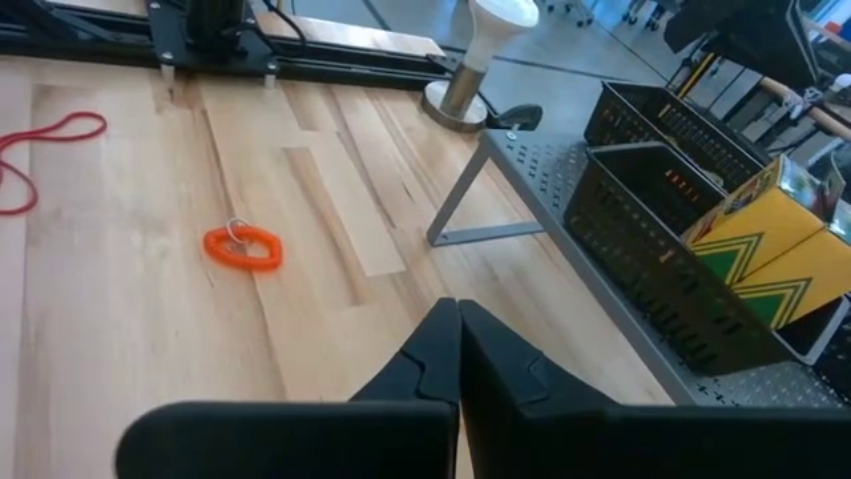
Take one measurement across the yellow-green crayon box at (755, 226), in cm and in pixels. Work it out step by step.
Actual size ≈ 6.9 cm
Opposite edges: (707, 264), (817, 180)
Apparent size = √((817 - 707)² + (264 - 180)²) = 138 px
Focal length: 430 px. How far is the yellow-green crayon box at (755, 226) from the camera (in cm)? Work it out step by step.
Distance from the camera = focal length · actual size / apparent size = 430 · 6.9 / 138 = 21.5 cm
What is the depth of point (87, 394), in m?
0.250
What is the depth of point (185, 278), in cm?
31.9
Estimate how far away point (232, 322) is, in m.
0.310
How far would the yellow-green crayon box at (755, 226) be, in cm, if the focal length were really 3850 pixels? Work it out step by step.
Distance from the camera = focal length · actual size / apparent size = 3850 · 6.9 / 138 = 192.5 cm
